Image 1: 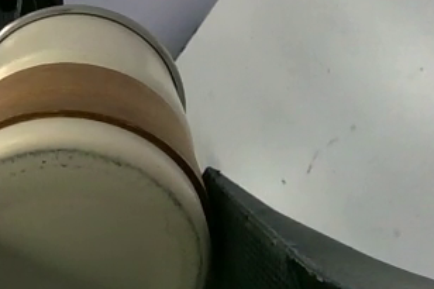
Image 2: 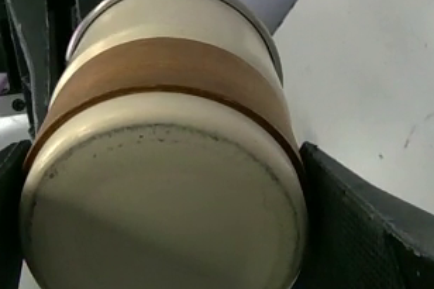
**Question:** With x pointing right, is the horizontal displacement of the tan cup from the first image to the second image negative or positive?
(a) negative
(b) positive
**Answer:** b

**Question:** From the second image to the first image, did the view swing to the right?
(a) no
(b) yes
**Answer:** b

